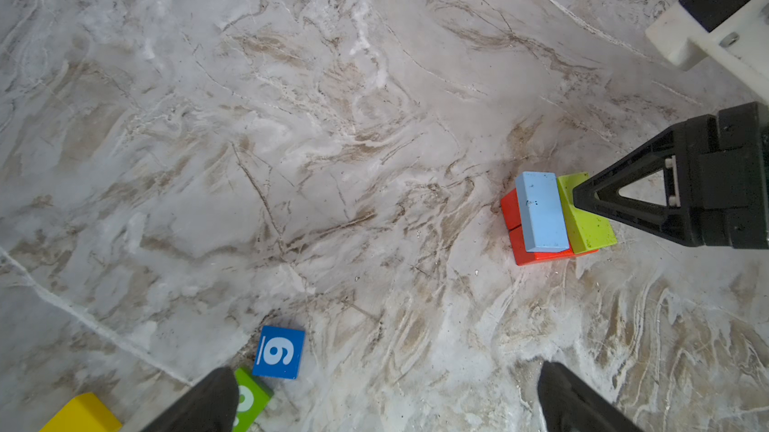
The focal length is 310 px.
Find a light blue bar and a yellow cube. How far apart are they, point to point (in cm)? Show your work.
Light blue bar: at (545, 235), depth ≈ 23.9 cm
Yellow cube: at (81, 428), depth ≈ 18.7 cm
Difference in the image plane ≈ 32.7 cm
Depth difference = 23.9 - 18.7 = 5.2 cm
Straight-line distance = √(difference in the image plane² + depth difference²) = √(32.7² + 5.2²) = 33.1 cm
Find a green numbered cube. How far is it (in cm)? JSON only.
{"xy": [254, 398], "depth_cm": 20.4}
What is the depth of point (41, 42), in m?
0.274
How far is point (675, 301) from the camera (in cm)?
28.9
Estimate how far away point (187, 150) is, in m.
0.264
